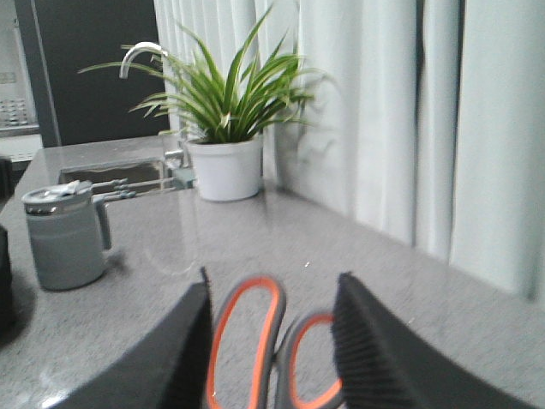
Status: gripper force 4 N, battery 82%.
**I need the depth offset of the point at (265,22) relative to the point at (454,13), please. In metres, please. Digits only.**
0.483

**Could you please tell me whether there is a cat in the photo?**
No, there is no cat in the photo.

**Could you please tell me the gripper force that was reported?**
4 N

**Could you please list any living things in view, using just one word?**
Plant

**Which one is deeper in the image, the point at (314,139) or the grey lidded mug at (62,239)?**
point at (314,139)

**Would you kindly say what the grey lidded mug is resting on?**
The grey lidded mug is on the grey speckled surface.

